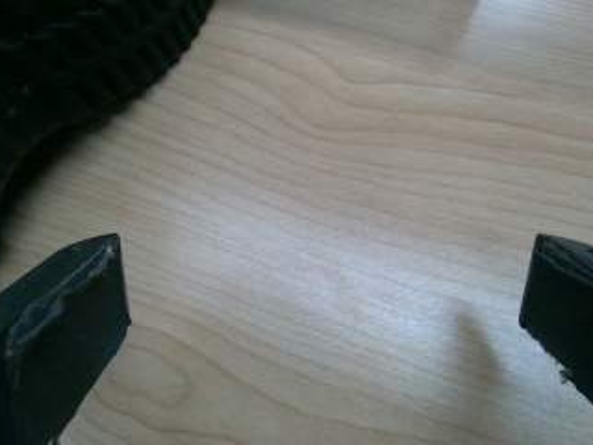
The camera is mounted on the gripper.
Distance between the spot at (147, 88) and the spot at (0, 169) please
(Unit: centimeters) Round it. Number only.
6
Estimate the camera's range to the spot at (0, 169). (Unit: centimeters) Round it. Number only.
12
Which is nearest the camera out of the spot at (349, 91) and the spot at (534, 414)?
spot at (534, 414)
Of the spot at (145, 149) and the spot at (195, 45), which has the smaller depth?
spot at (145, 149)
